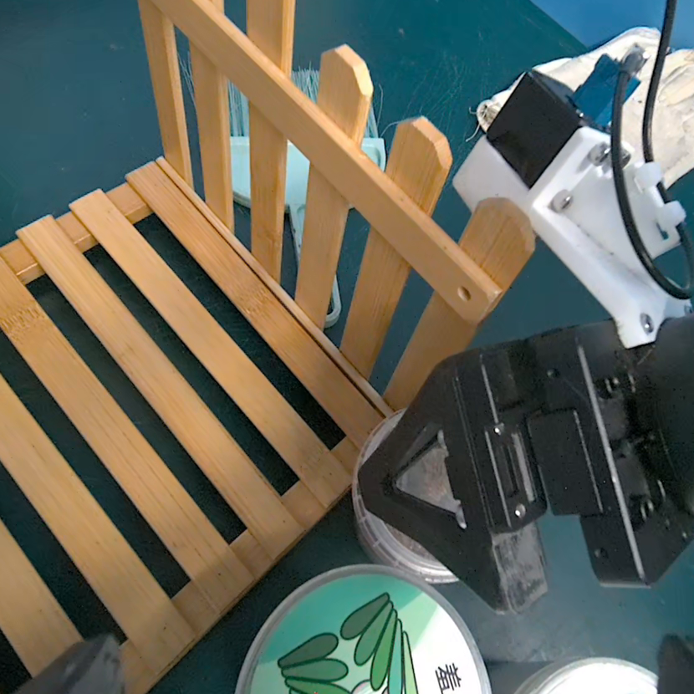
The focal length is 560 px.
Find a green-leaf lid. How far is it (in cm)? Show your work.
Location: (358, 682)
Edges: (238, 676), (487, 676)
Apparent size = 487 − 238 = 249 px
Physical size ≈ 8.0 cm
Distance = focal length × physical size / apparent size = 560 × 8.0 / 249 = 18.0 cm
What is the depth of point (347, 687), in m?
0.176
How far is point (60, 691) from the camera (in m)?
0.079
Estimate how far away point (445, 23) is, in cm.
46.6
